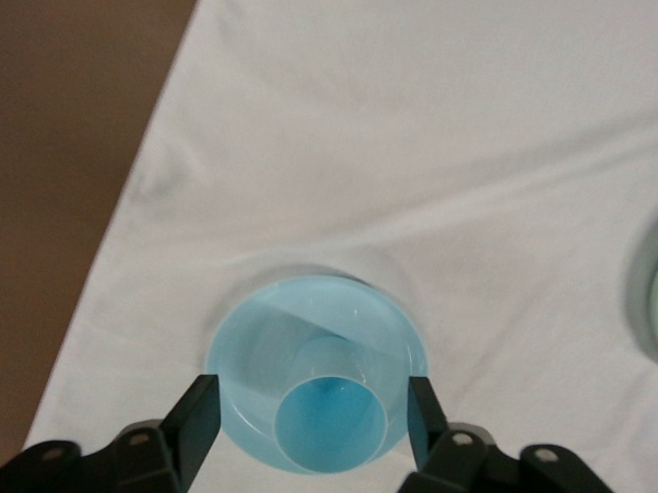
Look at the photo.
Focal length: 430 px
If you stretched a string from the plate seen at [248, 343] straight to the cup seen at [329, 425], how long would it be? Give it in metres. 0.093 m
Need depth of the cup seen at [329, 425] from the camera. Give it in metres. 0.331 m
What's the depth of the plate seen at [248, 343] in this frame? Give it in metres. 0.354 m
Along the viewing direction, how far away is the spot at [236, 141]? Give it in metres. 0.321 m
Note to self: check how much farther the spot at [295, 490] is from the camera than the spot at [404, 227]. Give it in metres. 0.060 m
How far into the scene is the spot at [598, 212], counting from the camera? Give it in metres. 0.335 m
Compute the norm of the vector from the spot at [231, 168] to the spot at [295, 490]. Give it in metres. 0.301 m
